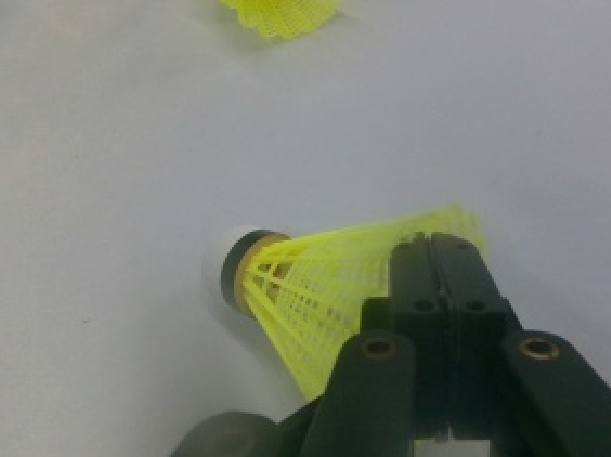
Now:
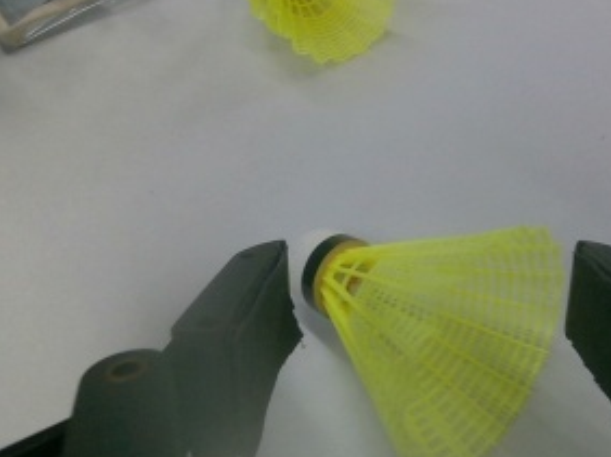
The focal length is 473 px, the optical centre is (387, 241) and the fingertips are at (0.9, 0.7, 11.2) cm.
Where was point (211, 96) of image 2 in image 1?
[148, 62]
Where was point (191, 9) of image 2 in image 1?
out of view
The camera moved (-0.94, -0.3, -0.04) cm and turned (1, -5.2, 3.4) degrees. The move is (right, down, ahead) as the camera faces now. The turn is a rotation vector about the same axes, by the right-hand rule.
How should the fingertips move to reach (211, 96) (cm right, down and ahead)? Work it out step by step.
Match in image 1: (148, 62)
Lens distortion: small
Without the rotation = (148, 62) rotated by (-1, 5.2, -3.4) degrees = (192, 91)
Disparity in x = 192 - 211 = -19 px
Pixels from centre = 192 - 387 = -195 px
Depth = (focal length * move right - pixels from centre * move ahead) / disparity = (473 * (-0.94) - (-195) * (-0.04)) / (-19) = (-444.62 - 7.8) / (-19) = -452.42 / (-19) = 23.8 cm
Right of the camera = (x - centre x) * depth / focal length = (211 - 387) * 23.8 / 473 = -8.9 cm
Down from the camera = (y - centre y) * depth / focal length = (96 - 241) * 23.8 / 473 = -7.3 cm
From the fingertips = (right, down, depth) - fingertips = (-8.9, -7.3, 23.8) - (0.9, 0.7, 11.2) = (-9.8, -8.0, 12.6) cm
Is that point where the fingertips would close? no
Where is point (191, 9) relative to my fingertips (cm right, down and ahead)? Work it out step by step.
Match in image 1: out of view, so can't triangulate
Estimated depth ≈ 28.9 cm
Right of the camera ≈ -12.1 cm
Down from the camera ≈ -14.3 cm
From the fingertips = (right, down, depth) - fingertips = (-12.1, -14.3, 28.9) - (0.9, 0.7, 11.2) = (-13.0, -15.0, 17.7) cm
Is that point where the fingertips would close? no
